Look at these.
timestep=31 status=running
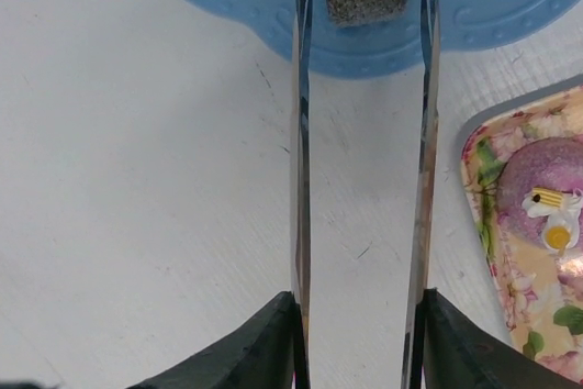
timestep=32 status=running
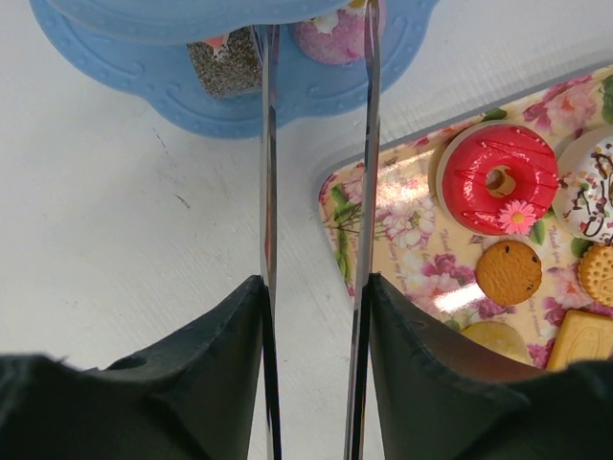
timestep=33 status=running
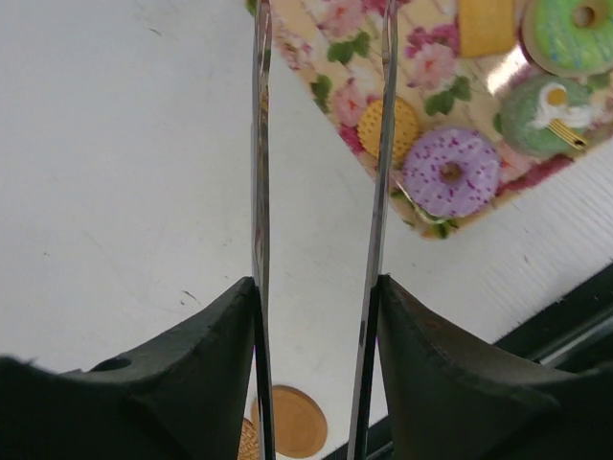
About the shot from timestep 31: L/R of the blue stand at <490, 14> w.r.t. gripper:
right
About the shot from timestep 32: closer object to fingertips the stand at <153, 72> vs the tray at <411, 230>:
tray
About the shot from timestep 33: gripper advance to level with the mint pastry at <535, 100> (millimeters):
154
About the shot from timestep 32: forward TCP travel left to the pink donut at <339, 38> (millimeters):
133
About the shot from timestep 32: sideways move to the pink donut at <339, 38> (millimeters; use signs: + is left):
-11
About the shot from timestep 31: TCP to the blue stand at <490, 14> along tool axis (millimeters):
134
